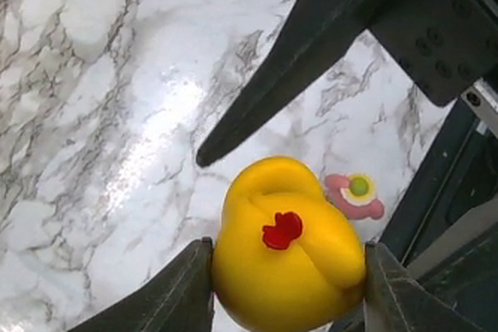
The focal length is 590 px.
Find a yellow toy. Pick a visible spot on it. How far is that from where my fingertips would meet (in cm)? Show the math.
Where the fingertips would meet: pixel (289, 253), depth: about 14.9 cm
Yellow toy: pixel (289, 254), depth: about 12.7 cm
Forward = object depth - fingertip depth = 12.7 - 14.9 = -2.2 cm
Right of the fingertips: about 0.1 cm
Down from the fingertips: about -0.2 cm
Total distance = sqrt(forward^2 + right^2 + down^2) = sqrt((-2.2)^2 + 0.1^2 + (-0.2)^2) = 2.2 cm
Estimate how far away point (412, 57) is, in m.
0.200
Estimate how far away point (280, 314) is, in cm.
13.0
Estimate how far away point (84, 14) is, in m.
0.517
